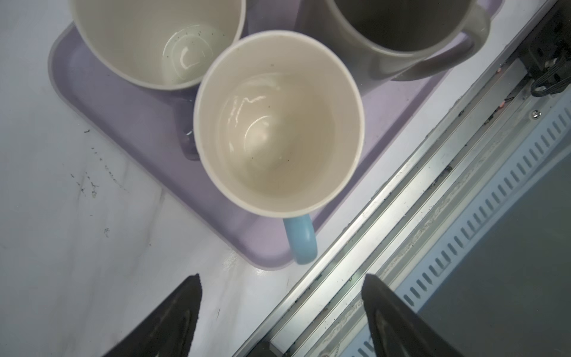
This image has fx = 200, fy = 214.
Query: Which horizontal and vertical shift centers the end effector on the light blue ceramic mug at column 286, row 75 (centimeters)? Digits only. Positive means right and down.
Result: [+0.2, -8.3]
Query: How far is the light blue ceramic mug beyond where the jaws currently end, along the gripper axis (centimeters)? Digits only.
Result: 6.7
